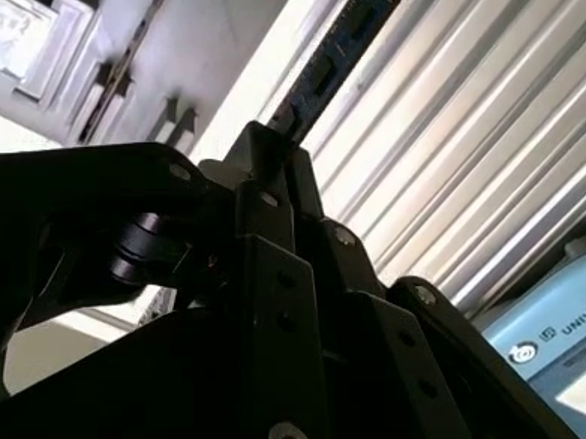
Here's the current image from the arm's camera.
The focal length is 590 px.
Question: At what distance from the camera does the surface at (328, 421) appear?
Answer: approx. 7.1 cm

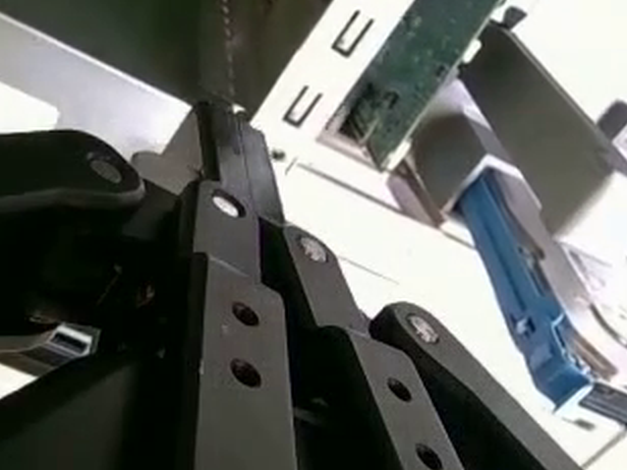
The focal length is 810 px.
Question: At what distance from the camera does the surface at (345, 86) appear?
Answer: approx. 19.9 cm

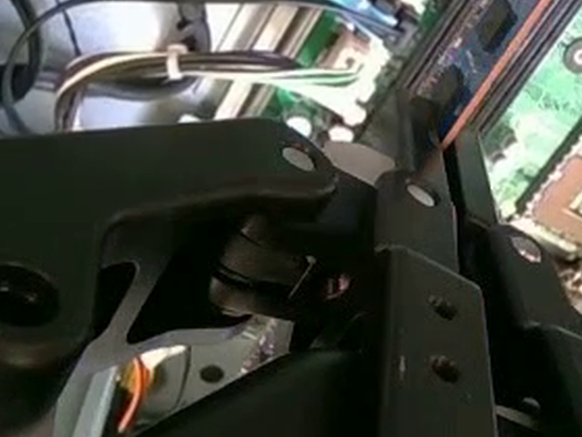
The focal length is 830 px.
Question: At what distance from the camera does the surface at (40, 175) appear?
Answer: approx. 8.5 cm

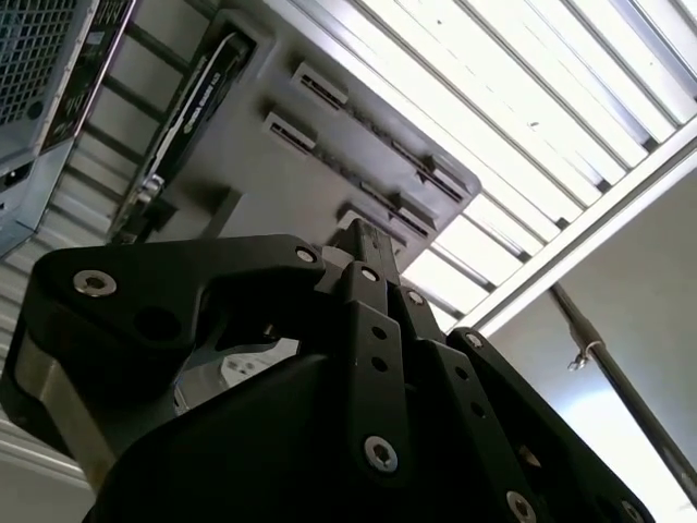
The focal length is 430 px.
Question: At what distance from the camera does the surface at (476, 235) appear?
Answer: approx. 35.1 cm

